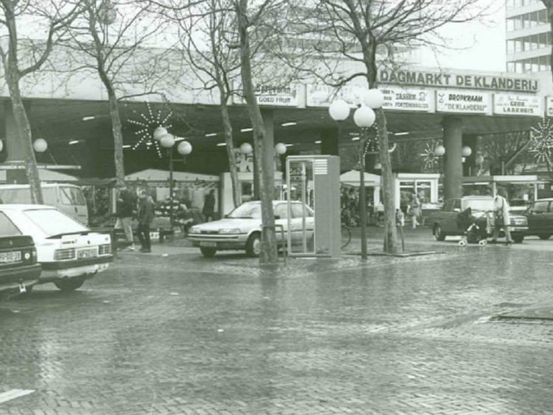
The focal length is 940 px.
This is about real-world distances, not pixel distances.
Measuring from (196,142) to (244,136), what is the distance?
3.76 metres

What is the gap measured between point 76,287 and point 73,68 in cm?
1716

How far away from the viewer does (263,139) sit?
2073cm

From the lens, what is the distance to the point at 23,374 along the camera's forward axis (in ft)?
27.1

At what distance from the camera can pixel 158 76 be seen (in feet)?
104

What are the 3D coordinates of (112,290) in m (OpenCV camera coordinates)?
(-2.78, 1.41, 15.92)

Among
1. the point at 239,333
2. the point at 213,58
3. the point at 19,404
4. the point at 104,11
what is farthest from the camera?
the point at 213,58

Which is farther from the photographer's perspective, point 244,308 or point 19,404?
point 244,308

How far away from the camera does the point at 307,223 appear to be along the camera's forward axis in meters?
23.7

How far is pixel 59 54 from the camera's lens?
103ft

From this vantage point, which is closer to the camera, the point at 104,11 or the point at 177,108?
the point at 104,11

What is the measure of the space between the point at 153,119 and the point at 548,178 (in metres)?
25.2

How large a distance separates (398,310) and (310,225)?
430 inches

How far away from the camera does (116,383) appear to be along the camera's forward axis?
7728 mm

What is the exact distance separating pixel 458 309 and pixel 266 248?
8.00m

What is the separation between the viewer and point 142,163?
5848cm

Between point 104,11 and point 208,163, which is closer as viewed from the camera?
point 104,11

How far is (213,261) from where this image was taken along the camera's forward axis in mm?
22502

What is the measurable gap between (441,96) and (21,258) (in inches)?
1108

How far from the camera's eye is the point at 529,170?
248 ft

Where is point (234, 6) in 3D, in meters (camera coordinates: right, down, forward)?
(-0.91, -4.38, 20.47)

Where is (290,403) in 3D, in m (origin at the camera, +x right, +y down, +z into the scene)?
(0.10, 1.43, 6.81)

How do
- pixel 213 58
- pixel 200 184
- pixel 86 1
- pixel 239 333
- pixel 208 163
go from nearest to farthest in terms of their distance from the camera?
pixel 239 333 < pixel 86 1 < pixel 213 58 < pixel 200 184 < pixel 208 163
